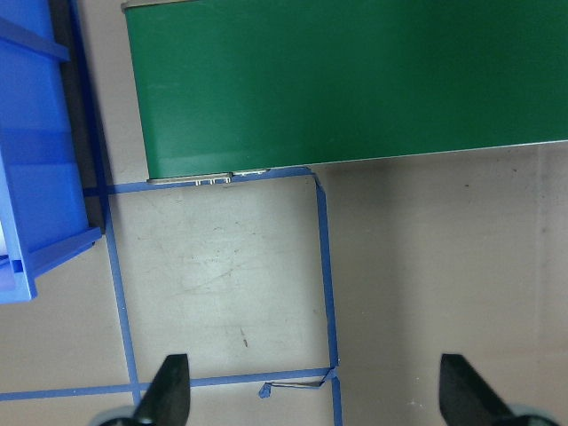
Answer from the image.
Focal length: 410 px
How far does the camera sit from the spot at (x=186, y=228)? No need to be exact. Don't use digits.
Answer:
Eighteen inches.
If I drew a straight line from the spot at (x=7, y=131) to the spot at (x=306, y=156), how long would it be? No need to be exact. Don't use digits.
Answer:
Ten inches.
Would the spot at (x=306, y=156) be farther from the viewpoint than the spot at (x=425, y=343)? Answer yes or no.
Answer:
No.
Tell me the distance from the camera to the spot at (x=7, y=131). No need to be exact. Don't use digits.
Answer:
Thirteen inches.
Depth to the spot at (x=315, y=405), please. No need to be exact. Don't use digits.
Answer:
Nineteen inches.
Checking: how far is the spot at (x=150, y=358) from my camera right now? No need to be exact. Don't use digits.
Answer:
Nineteen inches.
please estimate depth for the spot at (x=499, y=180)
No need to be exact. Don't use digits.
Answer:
Eighteen inches.
